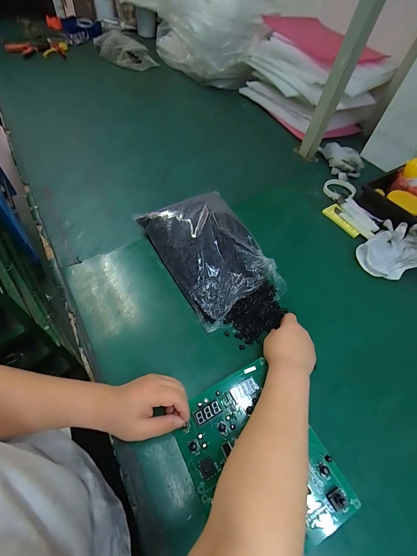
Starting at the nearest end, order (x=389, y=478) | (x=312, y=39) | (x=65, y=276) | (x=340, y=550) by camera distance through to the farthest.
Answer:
(x=340, y=550) < (x=389, y=478) < (x=65, y=276) < (x=312, y=39)

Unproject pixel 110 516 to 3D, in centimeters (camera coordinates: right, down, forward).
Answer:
(-13.1, 31.8, 33.6)

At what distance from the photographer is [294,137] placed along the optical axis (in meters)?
0.883

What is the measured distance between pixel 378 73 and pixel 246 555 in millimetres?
1219

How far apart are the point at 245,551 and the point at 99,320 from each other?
35.6 cm

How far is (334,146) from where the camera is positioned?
0.813 meters

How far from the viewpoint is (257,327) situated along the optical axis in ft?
1.480

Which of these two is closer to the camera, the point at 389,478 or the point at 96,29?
the point at 389,478

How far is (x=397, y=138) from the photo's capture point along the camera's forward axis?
2.727ft

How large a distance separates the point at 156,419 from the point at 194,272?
0.824 feet

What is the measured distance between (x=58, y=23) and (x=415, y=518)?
2.465 m

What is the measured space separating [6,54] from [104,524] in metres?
1.949

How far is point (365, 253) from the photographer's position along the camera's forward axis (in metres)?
0.566

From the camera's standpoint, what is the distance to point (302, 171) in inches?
32.87

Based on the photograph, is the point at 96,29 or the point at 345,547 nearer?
the point at 345,547

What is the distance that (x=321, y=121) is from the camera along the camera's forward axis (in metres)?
0.762

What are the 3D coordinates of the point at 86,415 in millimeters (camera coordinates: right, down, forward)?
(-149, 167, 308)

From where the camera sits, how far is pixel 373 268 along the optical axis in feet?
1.801

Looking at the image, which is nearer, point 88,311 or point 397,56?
point 88,311

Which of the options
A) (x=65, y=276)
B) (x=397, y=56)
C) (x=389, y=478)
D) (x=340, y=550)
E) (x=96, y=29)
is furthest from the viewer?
(x=96, y=29)

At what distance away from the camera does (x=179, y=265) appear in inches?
19.14

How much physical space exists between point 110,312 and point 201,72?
46.05 inches

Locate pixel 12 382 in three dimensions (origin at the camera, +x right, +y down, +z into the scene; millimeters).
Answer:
(-244, 130, 313)
